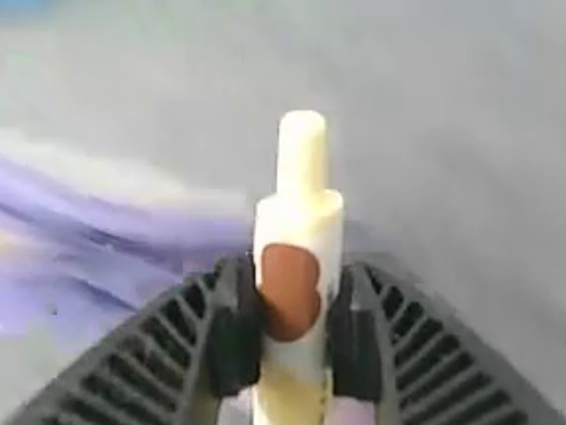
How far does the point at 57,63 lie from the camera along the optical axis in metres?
0.487

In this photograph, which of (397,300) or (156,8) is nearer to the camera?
(397,300)

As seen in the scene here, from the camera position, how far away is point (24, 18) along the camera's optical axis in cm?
52.5

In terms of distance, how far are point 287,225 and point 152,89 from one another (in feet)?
1.096

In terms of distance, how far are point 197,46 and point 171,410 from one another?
0.362 metres

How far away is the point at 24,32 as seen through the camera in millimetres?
517

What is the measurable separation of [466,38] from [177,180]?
14.3 cm

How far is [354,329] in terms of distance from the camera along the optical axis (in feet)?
0.399

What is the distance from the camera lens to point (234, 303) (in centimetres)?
11.9

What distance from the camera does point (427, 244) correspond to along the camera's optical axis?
0.331 m

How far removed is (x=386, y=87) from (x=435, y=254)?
0.295 ft

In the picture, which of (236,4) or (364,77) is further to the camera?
(236,4)

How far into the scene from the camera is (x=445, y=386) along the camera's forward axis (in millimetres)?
104

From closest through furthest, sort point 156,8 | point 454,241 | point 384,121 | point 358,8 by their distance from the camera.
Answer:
point 454,241, point 384,121, point 358,8, point 156,8

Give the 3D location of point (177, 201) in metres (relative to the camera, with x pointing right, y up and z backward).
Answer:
(-0.046, 0.005, -0.394)

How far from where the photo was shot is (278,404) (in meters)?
0.139

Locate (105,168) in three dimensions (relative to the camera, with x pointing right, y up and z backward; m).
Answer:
(-0.083, 0.021, -0.425)

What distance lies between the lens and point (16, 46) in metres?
0.512

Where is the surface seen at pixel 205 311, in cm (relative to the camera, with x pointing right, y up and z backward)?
(-1.0, -1.3, -12.1)

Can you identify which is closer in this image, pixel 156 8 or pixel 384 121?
pixel 384 121

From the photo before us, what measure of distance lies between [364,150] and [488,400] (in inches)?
10.68

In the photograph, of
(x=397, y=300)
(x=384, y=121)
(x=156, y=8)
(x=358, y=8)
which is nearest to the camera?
(x=397, y=300)
